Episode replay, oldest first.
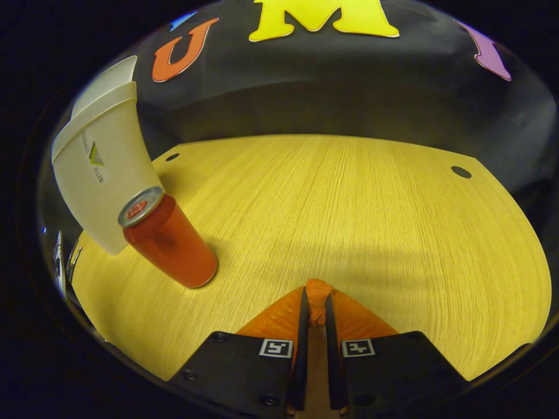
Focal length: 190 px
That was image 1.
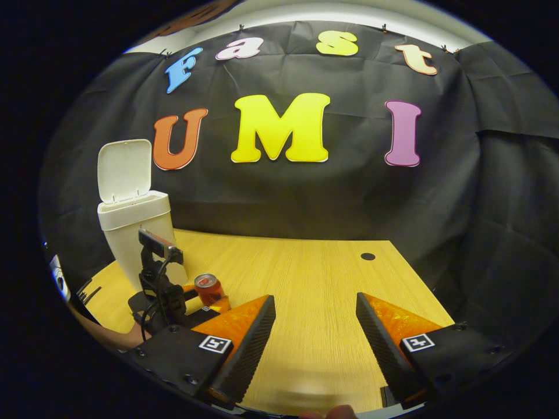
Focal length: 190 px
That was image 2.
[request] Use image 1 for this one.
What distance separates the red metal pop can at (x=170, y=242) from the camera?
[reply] About 134 mm.
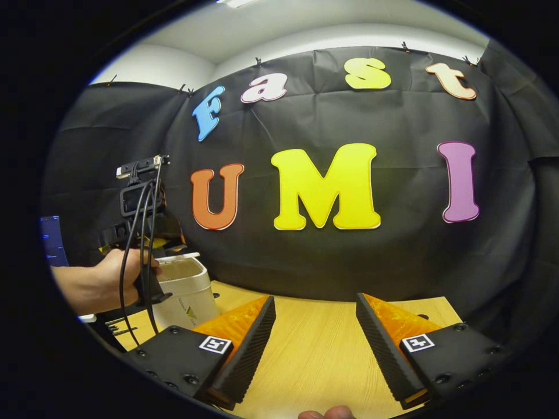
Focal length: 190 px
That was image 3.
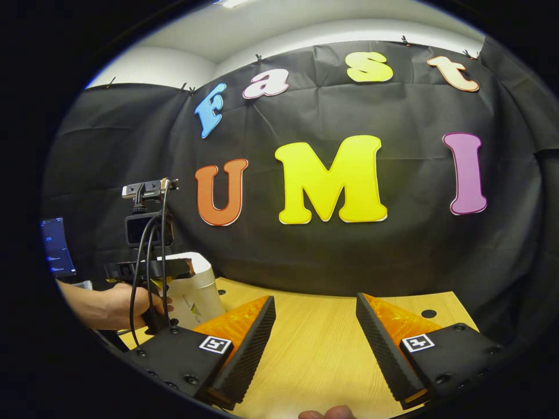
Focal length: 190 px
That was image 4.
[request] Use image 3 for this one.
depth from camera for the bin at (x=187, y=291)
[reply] Somewhere near 361 mm.
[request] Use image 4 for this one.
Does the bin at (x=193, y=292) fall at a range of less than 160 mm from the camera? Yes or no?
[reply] No.
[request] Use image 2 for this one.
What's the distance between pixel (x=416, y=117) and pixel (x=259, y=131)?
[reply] Just about 607 mm.
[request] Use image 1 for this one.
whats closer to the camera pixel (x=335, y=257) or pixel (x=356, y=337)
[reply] It's pixel (x=356, y=337).
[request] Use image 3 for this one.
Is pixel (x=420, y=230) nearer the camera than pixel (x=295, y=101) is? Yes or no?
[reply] Yes.
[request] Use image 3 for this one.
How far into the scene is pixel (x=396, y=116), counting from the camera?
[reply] Roughly 463 mm from the viewpoint.
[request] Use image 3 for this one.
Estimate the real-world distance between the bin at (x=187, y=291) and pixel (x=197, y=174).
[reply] My estimate is 609 mm.
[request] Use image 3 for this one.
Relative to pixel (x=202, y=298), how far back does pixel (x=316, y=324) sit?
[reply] It's 110 mm deeper.
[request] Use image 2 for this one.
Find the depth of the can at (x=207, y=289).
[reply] About 331 mm from the camera.
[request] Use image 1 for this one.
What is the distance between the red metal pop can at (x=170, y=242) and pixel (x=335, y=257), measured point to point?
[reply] 165 mm
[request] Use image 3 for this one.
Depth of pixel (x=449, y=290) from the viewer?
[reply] About 427 mm from the camera.
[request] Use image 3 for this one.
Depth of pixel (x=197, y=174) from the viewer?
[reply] Maybe 801 mm.
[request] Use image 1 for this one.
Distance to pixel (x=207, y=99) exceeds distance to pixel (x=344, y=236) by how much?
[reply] Roughly 221 mm farther from the camera.
